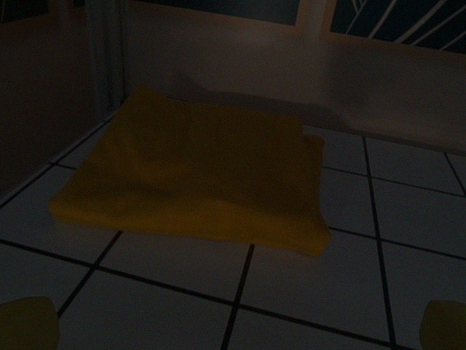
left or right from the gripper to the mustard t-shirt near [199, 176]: Left
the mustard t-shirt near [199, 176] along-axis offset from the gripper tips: 7.9 inches
